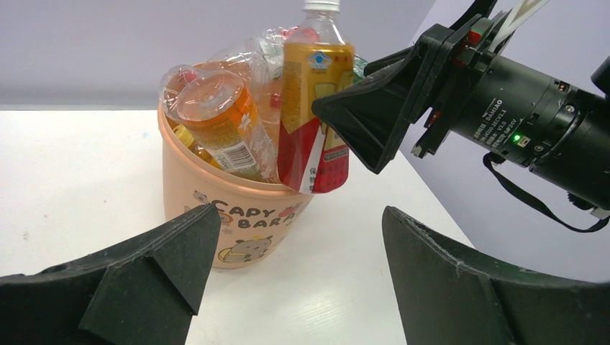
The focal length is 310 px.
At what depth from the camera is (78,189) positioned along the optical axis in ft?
1.644

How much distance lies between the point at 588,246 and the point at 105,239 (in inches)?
35.17

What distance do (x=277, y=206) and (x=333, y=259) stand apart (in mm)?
266

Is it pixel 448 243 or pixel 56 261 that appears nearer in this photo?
pixel 448 243

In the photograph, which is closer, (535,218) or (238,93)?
(238,93)

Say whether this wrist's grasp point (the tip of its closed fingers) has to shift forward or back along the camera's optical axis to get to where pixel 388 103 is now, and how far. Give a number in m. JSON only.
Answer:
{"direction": "forward", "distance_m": 0.049}

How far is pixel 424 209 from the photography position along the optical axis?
30.25 inches

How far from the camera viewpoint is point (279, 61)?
411 mm

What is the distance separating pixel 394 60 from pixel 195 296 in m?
0.250

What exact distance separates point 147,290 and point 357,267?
0.543 meters

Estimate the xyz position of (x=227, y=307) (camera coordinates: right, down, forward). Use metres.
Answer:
(-0.122, 0.196, 0.465)

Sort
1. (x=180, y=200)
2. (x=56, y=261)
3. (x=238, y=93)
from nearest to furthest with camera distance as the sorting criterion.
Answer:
(x=238, y=93) → (x=180, y=200) → (x=56, y=261)

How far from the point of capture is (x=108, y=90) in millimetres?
634

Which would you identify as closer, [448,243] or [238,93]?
[448,243]

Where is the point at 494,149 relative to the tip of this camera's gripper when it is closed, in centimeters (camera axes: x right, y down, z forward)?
(12.4, -3.3, 5.0)

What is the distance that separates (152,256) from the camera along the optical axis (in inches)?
3.43

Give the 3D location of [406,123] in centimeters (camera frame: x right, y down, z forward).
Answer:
(5.8, -3.2, 18.7)

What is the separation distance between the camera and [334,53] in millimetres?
255

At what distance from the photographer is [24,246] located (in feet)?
1.391

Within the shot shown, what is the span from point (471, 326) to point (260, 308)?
463mm

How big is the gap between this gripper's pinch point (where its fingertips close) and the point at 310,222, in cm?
47.7

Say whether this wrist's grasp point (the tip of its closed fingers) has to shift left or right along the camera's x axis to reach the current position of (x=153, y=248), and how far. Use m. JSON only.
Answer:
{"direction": "left", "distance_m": 0.040}

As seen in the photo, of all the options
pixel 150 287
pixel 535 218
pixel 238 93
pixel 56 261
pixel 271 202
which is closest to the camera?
pixel 150 287

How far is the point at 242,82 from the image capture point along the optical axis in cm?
26.5

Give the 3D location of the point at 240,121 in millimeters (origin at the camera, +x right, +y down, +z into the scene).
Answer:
(-58, -46, 262)

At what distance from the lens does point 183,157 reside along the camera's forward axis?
0.317 meters

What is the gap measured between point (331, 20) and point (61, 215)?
18.86 inches
